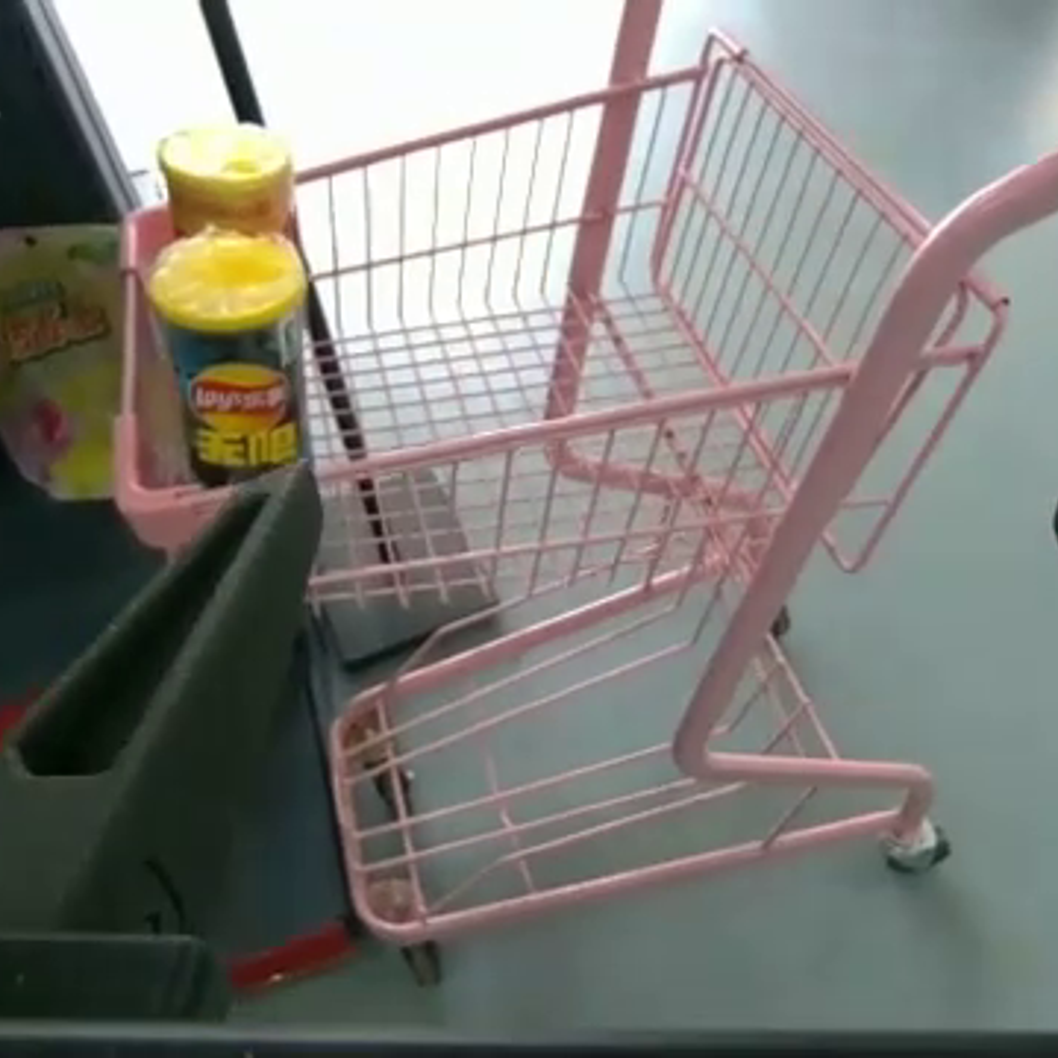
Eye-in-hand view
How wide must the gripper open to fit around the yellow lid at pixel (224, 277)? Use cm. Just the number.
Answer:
6.5
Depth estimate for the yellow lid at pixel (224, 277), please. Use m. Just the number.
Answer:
0.428
